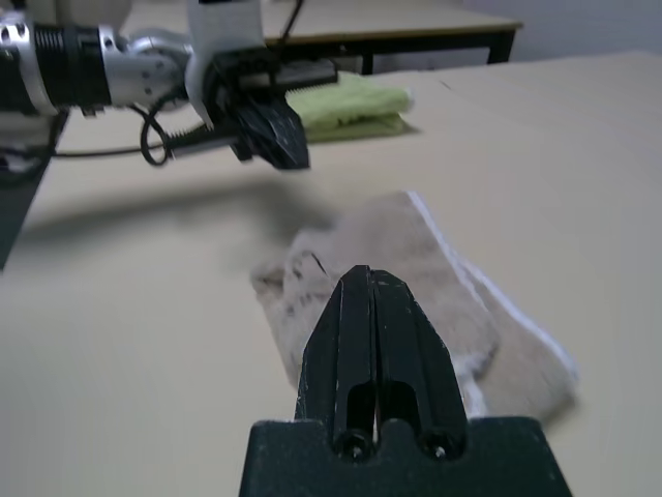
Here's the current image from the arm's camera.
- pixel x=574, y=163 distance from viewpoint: 18.8 inches
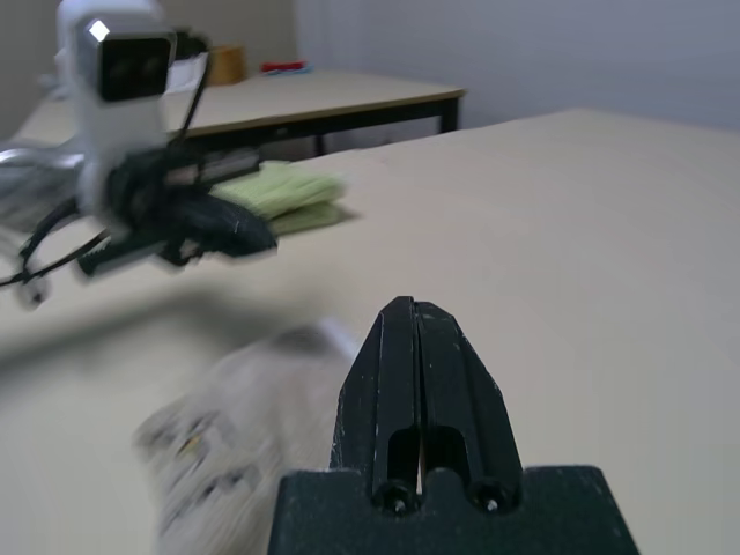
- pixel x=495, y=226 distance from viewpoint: 20.3 inches
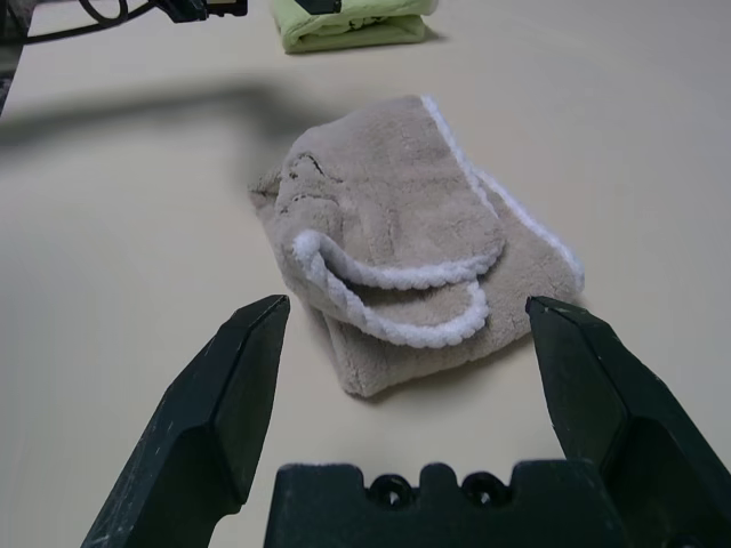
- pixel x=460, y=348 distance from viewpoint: 8.0 inches
